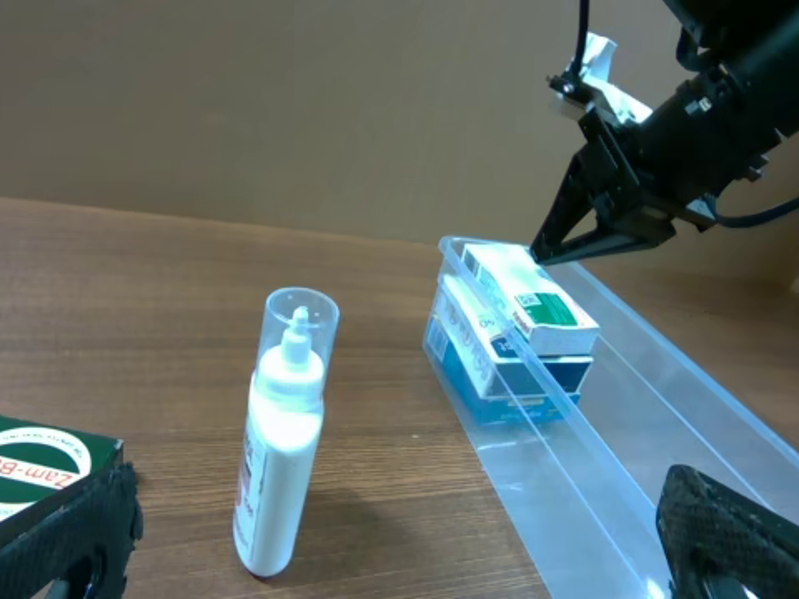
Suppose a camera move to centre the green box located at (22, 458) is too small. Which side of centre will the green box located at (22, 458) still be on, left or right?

left

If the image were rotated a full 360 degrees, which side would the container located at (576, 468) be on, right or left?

right

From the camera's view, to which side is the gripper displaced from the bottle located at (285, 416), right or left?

right

